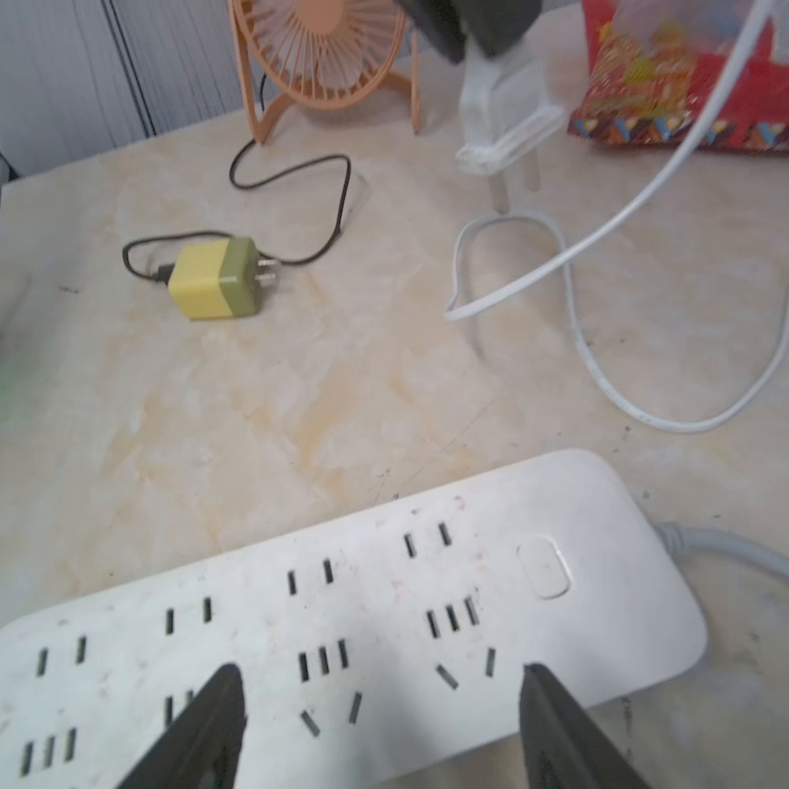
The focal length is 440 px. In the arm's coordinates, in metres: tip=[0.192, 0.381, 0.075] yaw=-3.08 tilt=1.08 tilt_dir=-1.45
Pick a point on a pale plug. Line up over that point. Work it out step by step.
Pale plug: at (504, 117)
Spot straight below the gripper: (402, 685)
Offset right in the image ≈ 0.036 m
Offset up in the image ≈ 0.110 m
Image right, in the arm's axes = (cos(yaw), sin(yaw)) = (cos(-3.08), sin(-3.08)) = (-0.998, -0.062)
Image up, in the arm's axes = (-sin(yaw), cos(yaw)) = (0.062, -0.998)
Move = offset right × image right + offset up × image up = 0.036 × (-0.998, -0.062) + 0.110 × (0.062, -0.998) = (-0.029, -0.112) m
New position = tip + move = (0.192, 0.381) + (-0.029, -0.112) = (0.163, 0.269) m
Distance to move = √((-0.029)² + (-0.112)²) = 0.116 m
Lined up before the move (within 0.02 m)? 0.116 ≥ 0.02, so no
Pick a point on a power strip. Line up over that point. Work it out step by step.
Power strip: at (341, 600)
Spot straight below the gripper: (402, 685)
Offset right in the image ≈ -0.019 m
Offset up in the image ≈ 0.022 m
Image right, in the arm's axes = (cos(yaw), sin(yaw)) = (cos(-3.08), sin(-3.08)) = (-0.998, -0.062)
Image up, in the arm's axes = (-sin(yaw), cos(yaw)) = (0.062, -0.998)
Move = offset right × image right + offset up × image up = -0.019 × (-0.998, -0.062) + 0.022 × (0.062, -0.998) = (0.020, -0.021) m
New position = tip + move = (0.192, 0.381) + (0.020, -0.021) = (0.212, 0.360) m
Distance to move = √(0.020² + (-0.021)²) = 0.029 m
Lined up before the move (within 0.02 m)? 0.029 ≥ 0.02, so no
